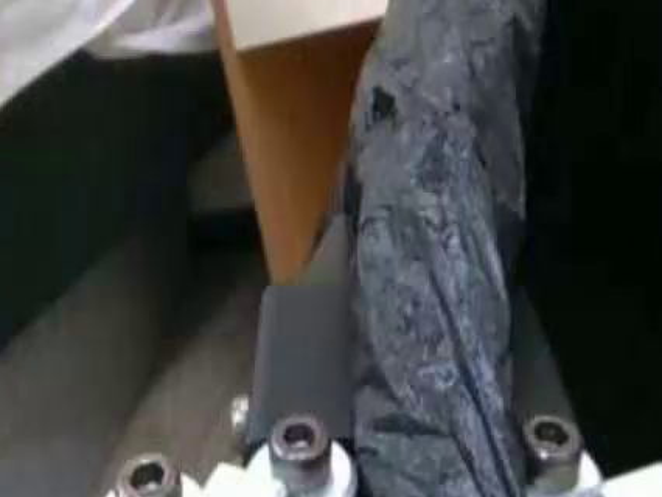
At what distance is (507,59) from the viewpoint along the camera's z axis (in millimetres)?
116

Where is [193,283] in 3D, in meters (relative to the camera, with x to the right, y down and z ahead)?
(-0.184, 0.035, 1.011)

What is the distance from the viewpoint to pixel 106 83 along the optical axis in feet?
1.951

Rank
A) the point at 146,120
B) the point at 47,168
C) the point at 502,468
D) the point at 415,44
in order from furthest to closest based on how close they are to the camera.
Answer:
the point at 146,120 → the point at 47,168 → the point at 415,44 → the point at 502,468

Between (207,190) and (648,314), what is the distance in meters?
0.884

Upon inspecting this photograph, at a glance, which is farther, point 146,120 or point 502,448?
point 146,120

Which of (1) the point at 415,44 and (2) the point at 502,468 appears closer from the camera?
(2) the point at 502,468

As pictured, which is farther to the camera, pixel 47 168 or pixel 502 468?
pixel 47 168

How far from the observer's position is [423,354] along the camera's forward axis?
98 millimetres

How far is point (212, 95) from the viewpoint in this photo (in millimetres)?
777

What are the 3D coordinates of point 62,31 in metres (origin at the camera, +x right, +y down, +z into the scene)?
(-0.171, -0.103, 0.480)

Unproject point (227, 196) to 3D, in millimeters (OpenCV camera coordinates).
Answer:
(-144, -54, 1053)

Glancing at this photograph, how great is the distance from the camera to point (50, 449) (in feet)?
2.079

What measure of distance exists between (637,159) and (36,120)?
0.431 metres

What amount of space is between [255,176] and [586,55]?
482 mm

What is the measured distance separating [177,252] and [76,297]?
0.933 feet

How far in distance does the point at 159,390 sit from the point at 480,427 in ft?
2.505

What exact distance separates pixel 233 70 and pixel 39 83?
0.157 m

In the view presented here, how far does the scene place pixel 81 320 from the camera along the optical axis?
27.54 inches

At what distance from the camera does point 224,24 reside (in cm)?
60.8

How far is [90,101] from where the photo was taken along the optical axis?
0.582m

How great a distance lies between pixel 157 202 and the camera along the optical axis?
0.704 meters

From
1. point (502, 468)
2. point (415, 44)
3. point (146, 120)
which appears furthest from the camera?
point (146, 120)
